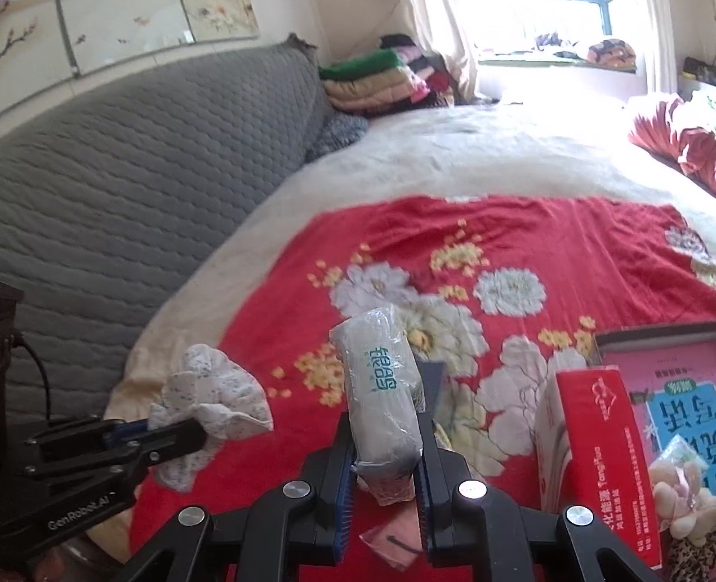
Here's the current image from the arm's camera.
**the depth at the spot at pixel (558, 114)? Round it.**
49 inches, roughly.

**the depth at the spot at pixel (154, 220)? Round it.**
28 inches, roughly.

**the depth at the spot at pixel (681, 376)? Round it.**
10 inches, roughly.

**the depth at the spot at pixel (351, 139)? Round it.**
55 inches, roughly.

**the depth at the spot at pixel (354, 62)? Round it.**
65 inches, roughly.

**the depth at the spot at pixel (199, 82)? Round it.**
35 inches, roughly.

